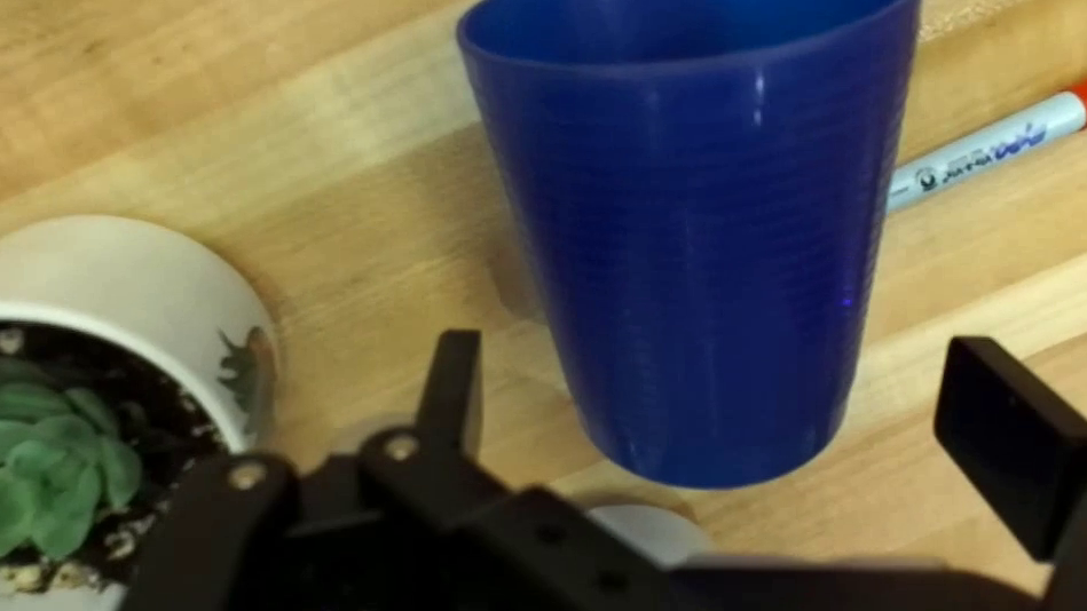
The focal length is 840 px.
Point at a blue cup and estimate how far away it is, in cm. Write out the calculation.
Pixel: (708, 239)
Edges: (531, 264), (894, 157)
Size in the image = sqrt((894 - 531)**2 + (264 - 157)**2) = 378 px
Physical size ~ 6.7 cm
Distance = focal length * physical size / size in the image = 840 * 6.7 / 378 = 14.9 cm
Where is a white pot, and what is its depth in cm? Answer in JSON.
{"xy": [135, 262], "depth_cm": 17.6}
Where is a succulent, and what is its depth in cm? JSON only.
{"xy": [33, 457], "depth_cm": 16.3}
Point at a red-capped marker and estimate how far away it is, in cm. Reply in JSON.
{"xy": [1016, 135], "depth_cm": 21.1}
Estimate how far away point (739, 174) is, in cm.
12.9
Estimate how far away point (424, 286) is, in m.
0.216
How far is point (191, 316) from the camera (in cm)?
17.1
